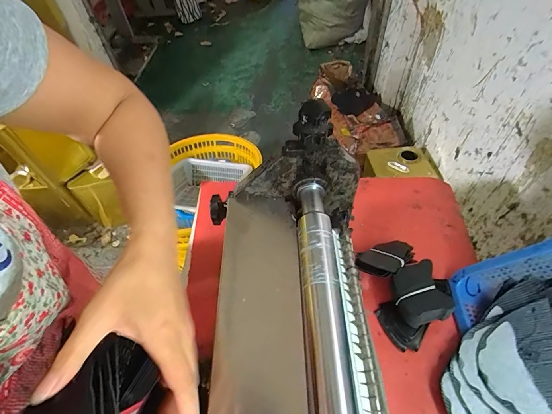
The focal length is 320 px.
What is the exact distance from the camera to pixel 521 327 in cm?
48.4

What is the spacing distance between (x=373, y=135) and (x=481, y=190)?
618mm

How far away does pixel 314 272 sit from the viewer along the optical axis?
354 millimetres

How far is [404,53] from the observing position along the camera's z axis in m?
1.648

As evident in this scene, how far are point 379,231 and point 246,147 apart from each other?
0.946m

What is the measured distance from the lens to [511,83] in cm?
90.7

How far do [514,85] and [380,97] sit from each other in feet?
3.224

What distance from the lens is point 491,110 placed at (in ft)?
3.218

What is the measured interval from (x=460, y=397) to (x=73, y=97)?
0.605 meters

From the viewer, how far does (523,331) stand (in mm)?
480

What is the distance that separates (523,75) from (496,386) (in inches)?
32.74

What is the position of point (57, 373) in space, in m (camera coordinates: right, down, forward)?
(-0.141, 0.107, 0.205)

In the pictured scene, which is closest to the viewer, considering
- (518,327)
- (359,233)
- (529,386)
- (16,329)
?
(16,329)

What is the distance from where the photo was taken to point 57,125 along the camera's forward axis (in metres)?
0.310

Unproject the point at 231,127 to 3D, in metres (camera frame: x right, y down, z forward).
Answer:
(-0.298, -0.526, 2.107)

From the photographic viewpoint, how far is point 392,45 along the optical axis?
1608mm

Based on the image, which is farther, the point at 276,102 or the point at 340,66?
the point at 276,102

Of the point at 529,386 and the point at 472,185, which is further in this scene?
the point at 472,185

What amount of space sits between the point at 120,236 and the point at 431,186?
148.0 cm

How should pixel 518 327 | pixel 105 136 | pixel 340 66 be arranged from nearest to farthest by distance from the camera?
pixel 105 136, pixel 518 327, pixel 340 66

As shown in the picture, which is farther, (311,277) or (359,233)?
(359,233)

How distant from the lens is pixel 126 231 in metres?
1.623

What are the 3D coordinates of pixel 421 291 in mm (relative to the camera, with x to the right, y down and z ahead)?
(235, 136, 511)
